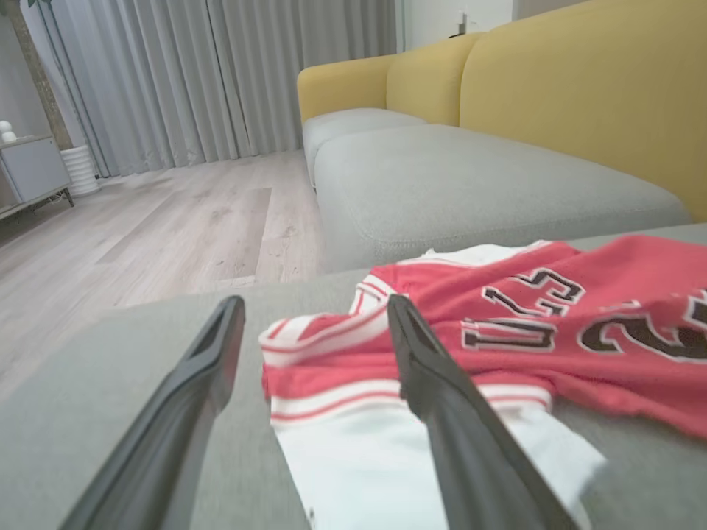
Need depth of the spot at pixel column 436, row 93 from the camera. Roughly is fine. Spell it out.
Five feet.
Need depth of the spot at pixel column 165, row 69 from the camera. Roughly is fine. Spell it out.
Ten feet.
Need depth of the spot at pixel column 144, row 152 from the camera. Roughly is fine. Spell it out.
Eleven feet.
